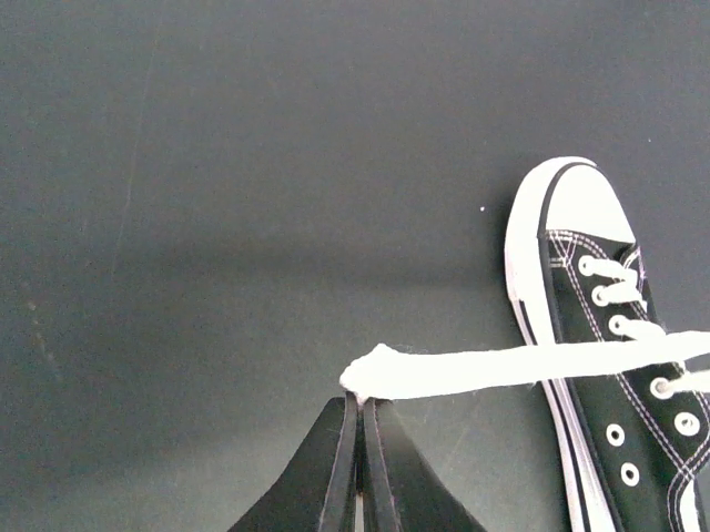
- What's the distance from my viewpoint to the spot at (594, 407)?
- 8.1 in
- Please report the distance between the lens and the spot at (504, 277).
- 9.9 in
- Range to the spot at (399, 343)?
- 8.4 in
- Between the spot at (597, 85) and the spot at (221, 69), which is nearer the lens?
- the spot at (221, 69)
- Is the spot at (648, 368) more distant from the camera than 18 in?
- no
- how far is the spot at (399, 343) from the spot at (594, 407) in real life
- 3.8 in
